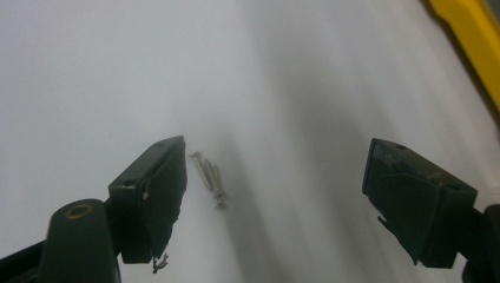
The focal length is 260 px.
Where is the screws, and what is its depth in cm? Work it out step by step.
Location: (208, 177)
Edges: (199, 151), (224, 200)
Size in the image = √((224 - 199)² + (200 - 151)²) = 55 px
True size ≈ 3.2 cm
Distance = focal length × true size / size in the image = 260 × 3.2 / 55 = 15.1 cm
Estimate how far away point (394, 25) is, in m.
0.180
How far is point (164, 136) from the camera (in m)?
0.152
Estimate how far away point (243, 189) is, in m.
0.150
